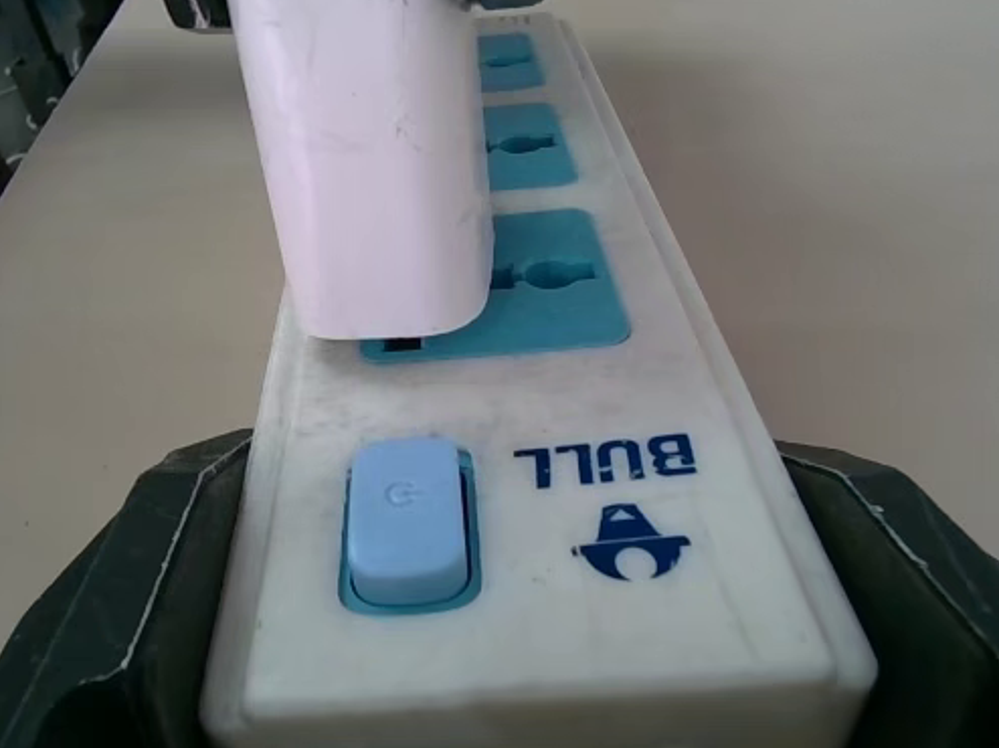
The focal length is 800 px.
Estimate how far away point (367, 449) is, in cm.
7.8
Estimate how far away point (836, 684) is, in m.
0.06
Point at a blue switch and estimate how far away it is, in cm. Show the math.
Position in the image: (403, 518)
Opposite edges: (346, 522), (466, 522)
Apparent span = 466 - 346 = 120 px
True span ≈ 1.1 cm
Depth = focal length · true span / apparent span = 800 · 1.1 / 120 = 7.3 cm
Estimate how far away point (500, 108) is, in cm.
14.9
